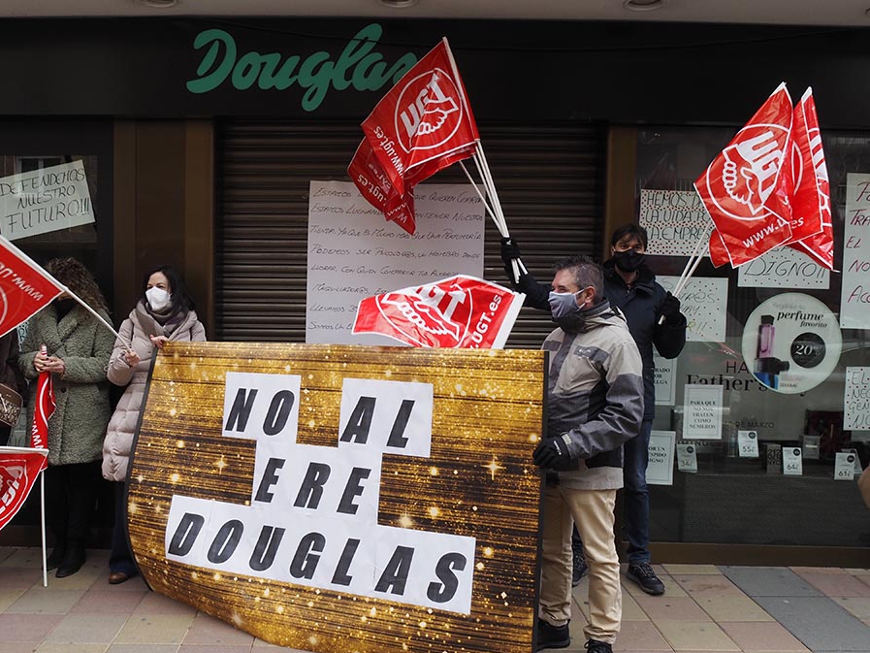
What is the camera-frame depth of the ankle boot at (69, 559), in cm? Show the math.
Edges: (81, 546), (63, 578)
Physical size parallel to the image plane ~ 19.9 cm
Apparent size = sqrt((81 - 63)**2 + (578 - 546)**2) = 37 px
Focal length ~ 800 px
Distance from the camera = focal length * physical size / apparent size = 800 * 19.9 / 37 = 430.3 cm
